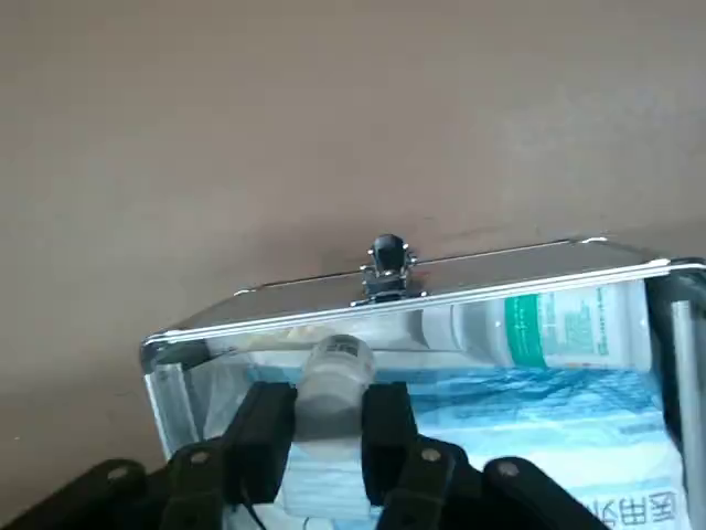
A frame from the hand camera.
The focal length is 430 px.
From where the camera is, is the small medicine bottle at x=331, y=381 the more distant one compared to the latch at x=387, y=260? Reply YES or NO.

NO

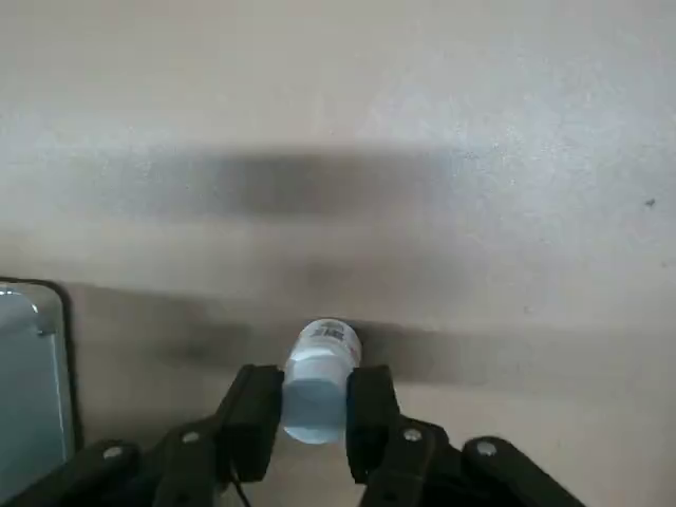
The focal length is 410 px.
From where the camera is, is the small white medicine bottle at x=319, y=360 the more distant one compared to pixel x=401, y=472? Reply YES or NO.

YES

